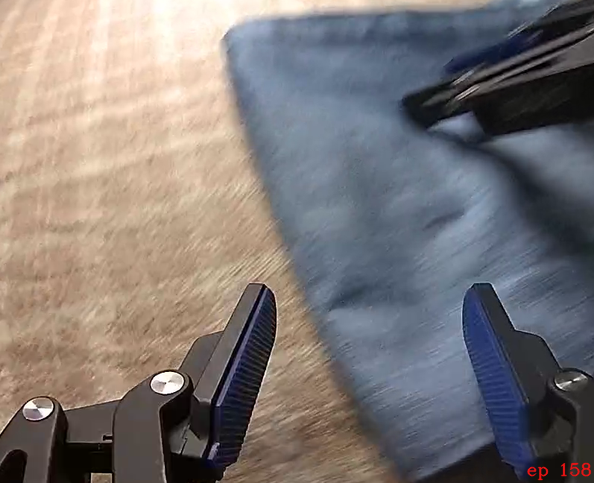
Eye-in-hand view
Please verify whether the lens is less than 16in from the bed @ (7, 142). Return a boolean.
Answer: True
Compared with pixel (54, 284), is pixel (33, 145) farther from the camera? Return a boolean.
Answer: True
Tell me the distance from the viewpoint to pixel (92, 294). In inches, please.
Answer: 7.2in
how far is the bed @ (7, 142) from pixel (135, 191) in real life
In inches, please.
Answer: 4.8in
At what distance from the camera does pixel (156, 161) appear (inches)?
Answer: 9.2in
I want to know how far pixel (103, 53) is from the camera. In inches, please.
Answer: 12.2in
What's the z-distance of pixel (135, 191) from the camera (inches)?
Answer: 8.7in
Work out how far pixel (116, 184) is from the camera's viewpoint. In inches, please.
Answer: 8.8in
